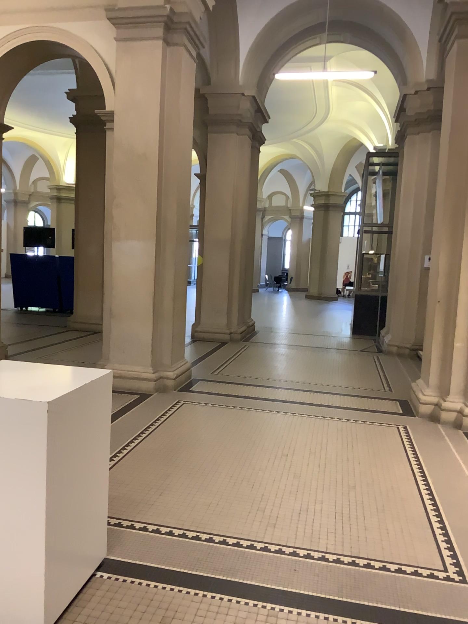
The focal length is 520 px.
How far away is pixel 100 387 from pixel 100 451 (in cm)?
31

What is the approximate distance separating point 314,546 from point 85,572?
1.23m

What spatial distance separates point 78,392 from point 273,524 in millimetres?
1539

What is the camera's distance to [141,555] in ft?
8.90

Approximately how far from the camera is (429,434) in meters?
4.83

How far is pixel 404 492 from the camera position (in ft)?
11.9

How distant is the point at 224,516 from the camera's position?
10.3 ft

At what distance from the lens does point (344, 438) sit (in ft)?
15.2

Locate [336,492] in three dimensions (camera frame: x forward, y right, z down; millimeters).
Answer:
(3564, 709, 1284)

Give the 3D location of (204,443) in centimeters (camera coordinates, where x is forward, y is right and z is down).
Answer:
(436, -24, 116)

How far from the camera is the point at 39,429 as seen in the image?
79.1 inches

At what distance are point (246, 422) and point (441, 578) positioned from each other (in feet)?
8.24

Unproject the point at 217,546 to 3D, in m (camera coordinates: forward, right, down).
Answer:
(2.83, -0.09, 1.31)

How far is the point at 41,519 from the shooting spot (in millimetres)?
2031

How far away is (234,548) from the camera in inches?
111

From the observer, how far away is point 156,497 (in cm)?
335
